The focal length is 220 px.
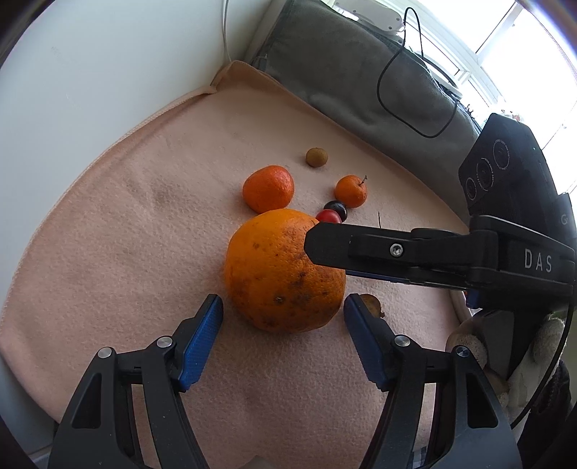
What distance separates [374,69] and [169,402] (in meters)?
0.41

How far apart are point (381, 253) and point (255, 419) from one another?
114 mm

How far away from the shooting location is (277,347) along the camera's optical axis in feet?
0.42

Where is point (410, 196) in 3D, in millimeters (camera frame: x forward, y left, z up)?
(350, -227, 77)

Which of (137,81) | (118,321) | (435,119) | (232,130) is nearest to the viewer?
(118,321)

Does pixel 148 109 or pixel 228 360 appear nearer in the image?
pixel 228 360

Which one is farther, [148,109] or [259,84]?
[259,84]

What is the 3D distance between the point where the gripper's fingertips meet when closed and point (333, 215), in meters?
0.09

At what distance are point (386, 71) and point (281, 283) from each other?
35.5 cm

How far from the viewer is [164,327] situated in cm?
10.4

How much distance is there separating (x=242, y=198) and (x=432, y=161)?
36.4 centimetres

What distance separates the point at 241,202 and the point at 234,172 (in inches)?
1.42

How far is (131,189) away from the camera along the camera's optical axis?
13.5 centimetres

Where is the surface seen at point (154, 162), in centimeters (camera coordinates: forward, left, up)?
(15.6, 11.0, 6.5)

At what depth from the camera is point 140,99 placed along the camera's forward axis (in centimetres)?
13.7

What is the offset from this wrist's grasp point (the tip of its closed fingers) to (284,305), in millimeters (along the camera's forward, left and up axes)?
(-27, 0, 3)

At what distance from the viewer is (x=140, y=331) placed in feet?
0.31

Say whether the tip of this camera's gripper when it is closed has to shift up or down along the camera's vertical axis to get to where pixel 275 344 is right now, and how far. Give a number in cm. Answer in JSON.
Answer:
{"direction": "down", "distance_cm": 3.1}

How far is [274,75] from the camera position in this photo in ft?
0.96

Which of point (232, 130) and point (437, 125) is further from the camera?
point (437, 125)

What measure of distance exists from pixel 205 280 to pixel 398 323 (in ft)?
0.57

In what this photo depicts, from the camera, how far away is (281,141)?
10.01 inches

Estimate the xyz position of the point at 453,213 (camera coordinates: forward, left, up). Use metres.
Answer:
(0.424, -0.414, 0.062)

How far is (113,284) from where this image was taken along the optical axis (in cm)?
10.0

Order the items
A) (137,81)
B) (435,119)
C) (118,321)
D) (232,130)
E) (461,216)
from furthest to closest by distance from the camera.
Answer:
(461,216), (435,119), (232,130), (137,81), (118,321)

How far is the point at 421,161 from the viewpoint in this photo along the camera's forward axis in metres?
0.34

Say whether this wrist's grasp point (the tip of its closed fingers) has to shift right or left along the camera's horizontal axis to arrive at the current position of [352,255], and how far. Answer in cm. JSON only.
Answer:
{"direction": "right", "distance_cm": 2.8}
